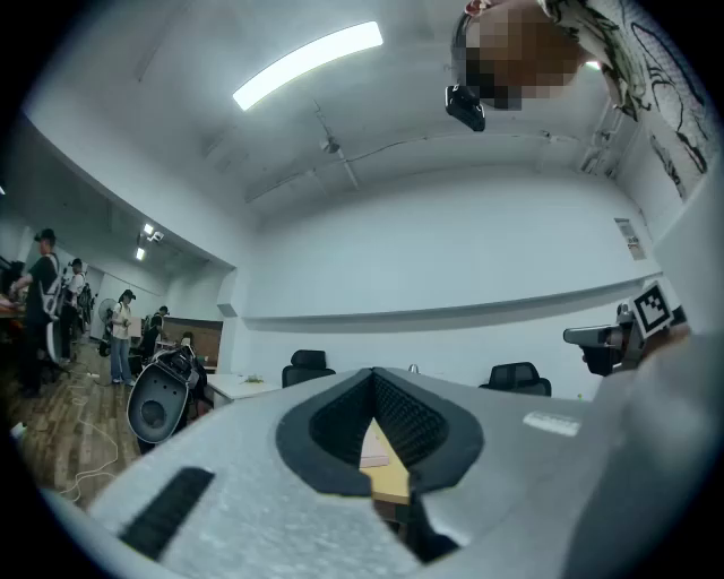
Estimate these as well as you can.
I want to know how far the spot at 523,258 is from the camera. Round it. I'd estimate 4 feet.
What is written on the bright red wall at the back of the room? The back wall is not red; it is plain white.
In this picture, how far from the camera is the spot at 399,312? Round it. Its depth is about 4 feet.
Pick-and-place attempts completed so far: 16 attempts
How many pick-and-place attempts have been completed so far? 16 attempts
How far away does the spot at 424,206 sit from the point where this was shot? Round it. I'd say 5 feet.
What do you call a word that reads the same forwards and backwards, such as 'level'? A palindrome
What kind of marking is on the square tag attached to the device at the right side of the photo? It has a black-and-white blocky pattern, like a printed fiducial marker.
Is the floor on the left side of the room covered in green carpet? No, the floor there has a brown wood-plank look.
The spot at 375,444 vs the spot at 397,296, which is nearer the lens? The spot at 375,444, it seems.
